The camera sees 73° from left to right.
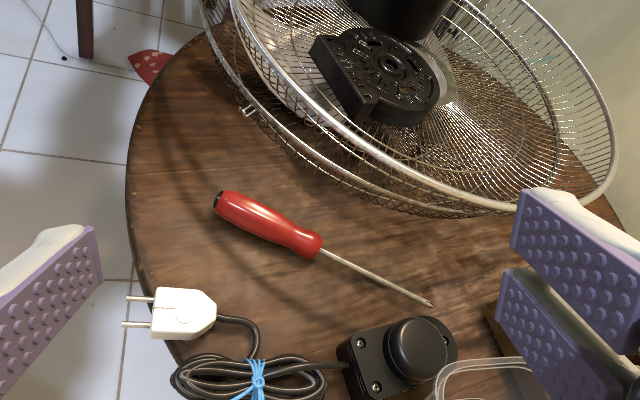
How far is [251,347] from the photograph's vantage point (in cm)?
34.0

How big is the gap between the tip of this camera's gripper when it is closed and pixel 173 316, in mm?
217

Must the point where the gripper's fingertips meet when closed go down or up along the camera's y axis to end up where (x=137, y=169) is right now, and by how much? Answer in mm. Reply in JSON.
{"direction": "up", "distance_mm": 43}

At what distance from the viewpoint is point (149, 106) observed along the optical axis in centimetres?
42.9

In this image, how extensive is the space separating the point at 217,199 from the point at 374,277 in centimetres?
15.9

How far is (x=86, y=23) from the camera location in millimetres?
1100

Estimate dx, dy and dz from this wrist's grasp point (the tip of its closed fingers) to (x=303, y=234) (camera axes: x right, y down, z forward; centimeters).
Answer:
(-1.1, 1.5, 25.7)

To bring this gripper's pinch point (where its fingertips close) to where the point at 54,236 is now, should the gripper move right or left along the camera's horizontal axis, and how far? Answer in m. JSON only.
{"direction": "left", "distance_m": 0.066}

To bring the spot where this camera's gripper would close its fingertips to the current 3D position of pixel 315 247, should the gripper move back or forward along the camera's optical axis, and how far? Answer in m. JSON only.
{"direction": "forward", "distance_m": 0.256}

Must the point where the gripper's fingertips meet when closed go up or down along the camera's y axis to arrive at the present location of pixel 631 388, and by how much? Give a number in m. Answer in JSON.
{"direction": "down", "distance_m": 0.023}

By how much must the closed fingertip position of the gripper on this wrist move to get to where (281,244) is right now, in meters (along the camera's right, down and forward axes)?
(-0.030, 0.024, 0.260)

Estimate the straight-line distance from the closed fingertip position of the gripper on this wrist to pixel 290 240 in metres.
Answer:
0.257

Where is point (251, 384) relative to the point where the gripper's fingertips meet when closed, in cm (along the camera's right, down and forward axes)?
(-4.4, 11.5, 17.8)

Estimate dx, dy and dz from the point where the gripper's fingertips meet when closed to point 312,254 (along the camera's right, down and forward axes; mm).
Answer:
(-3, 32, 257)

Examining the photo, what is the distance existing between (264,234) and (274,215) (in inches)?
0.74

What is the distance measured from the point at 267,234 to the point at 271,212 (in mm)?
20

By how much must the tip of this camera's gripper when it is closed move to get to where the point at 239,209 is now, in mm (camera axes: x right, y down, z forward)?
(-65, -8, 245)

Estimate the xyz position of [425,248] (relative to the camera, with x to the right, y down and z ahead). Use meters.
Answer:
(0.114, 0.052, 0.468)

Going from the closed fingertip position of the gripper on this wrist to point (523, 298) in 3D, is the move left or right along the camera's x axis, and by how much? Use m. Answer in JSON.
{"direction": "right", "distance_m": 0.061}

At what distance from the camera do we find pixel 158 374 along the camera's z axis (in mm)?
844
